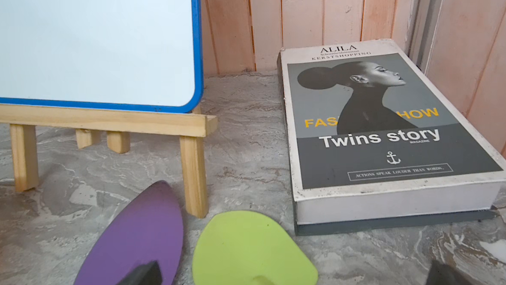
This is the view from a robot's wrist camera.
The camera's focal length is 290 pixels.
If you cut the photo vertically between the lime-green shovel seen at (252, 276) and the purple shovel seen at (132, 240), would the purple shovel seen at (132, 240) be on the left-hand piece?
yes
The arm sets a ruler down so it separates the lime-green shovel seen at (252, 276) from the purple shovel seen at (132, 240). Which side of the ruler is the purple shovel seen at (132, 240) on in the image, left or right?
left
